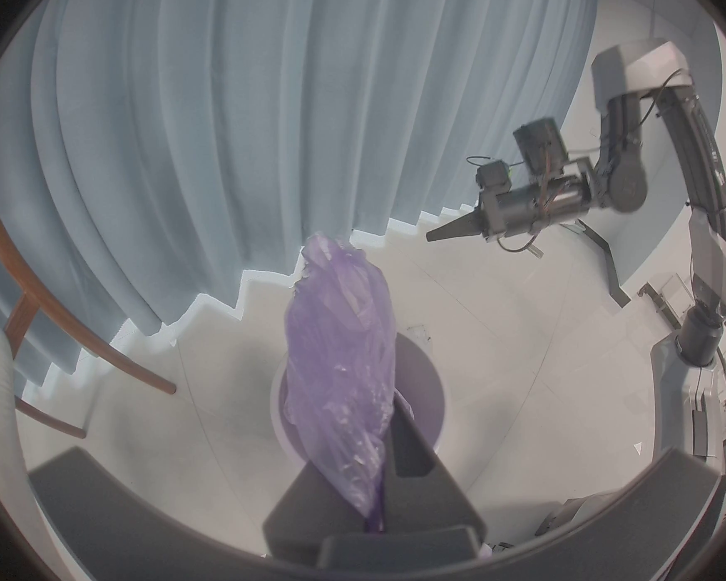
[request] Which sits closer to the camera, the spot at pixel (x=383, y=119) or the spot at pixel (x=495, y=295), in this frame?
Options: the spot at pixel (x=495, y=295) | the spot at pixel (x=383, y=119)
[reply] the spot at pixel (x=383, y=119)
[request] does the spot at pixel (x=565, y=326) sit closer to the lens than the spot at pixel (x=196, y=169) does
Options: No | Yes
[reply] No
[request] i need the depth for the spot at pixel (x=228, y=224)
Options: 19.3 in | 12.5 in
[reply] 19.3 in
[request] Please report the distance between the lens and the spot at pixel (x=444, y=352).
Options: 12.3 in | 6.7 in | 41.9 in | 22.7 in
[reply] 22.7 in
[request] what depth is the spot at pixel (x=311, y=160) at
Options: 9.3 in | 2.0 in | 4.3 in | 20.1 in
[reply] 20.1 in
